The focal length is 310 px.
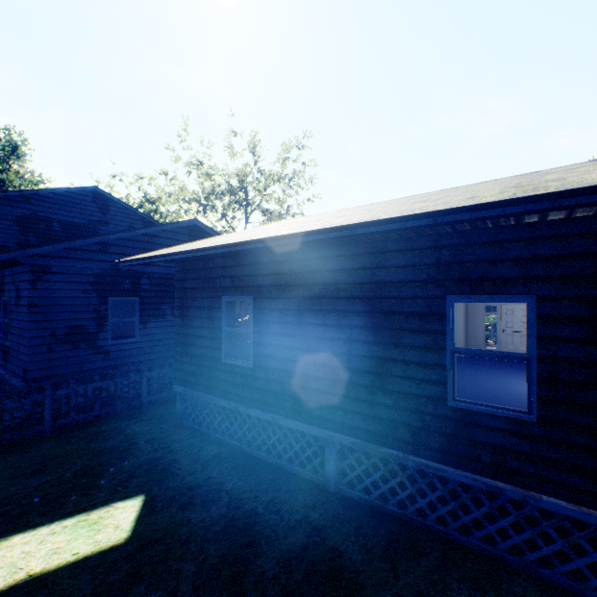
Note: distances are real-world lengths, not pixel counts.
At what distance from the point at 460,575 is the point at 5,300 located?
46.7 feet

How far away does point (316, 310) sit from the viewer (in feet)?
19.2

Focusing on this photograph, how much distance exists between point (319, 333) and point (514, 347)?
1169 cm

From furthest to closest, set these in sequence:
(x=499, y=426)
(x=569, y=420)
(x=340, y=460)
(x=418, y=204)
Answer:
(x=340, y=460), (x=418, y=204), (x=499, y=426), (x=569, y=420)

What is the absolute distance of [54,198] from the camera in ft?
56.6

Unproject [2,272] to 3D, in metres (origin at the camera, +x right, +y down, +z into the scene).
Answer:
(-10.24, -0.91, 10.64)

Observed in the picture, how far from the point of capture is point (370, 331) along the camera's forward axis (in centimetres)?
520

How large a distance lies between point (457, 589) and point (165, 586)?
3550 mm

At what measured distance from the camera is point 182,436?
7878mm

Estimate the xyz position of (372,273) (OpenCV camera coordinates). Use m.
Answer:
(1.25, -0.43, 5.18)

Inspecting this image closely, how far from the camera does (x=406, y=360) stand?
4.85m

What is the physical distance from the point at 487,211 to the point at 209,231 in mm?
11584

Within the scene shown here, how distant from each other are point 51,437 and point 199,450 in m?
4.01

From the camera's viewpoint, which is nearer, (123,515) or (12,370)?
(123,515)

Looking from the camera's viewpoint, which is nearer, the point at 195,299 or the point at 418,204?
the point at 418,204

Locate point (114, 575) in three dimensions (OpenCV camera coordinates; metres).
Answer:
(-2.35, 3.53, 3.97)

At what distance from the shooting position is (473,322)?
46.1 ft

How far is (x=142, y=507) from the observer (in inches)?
207

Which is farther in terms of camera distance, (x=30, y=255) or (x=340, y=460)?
(x=30, y=255)

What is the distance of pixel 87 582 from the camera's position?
153 inches

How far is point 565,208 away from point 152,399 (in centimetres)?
1113

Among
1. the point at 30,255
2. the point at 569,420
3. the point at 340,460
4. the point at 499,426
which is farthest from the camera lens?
the point at 30,255

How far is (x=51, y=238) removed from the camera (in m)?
17.2
